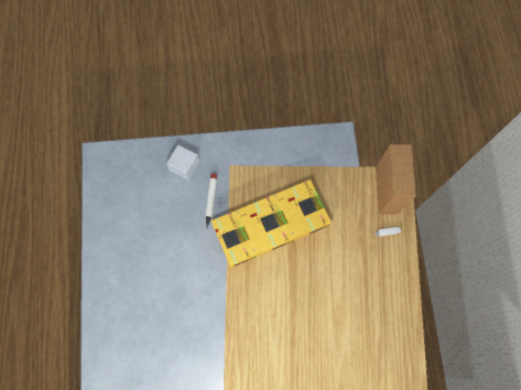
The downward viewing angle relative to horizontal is 73°.
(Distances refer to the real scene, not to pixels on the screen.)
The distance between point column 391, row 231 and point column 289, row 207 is 183 mm.
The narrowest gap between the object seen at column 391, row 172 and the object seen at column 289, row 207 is 90 mm.
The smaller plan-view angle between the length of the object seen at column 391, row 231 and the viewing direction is 79°.
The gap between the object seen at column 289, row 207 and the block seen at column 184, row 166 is 93 mm.
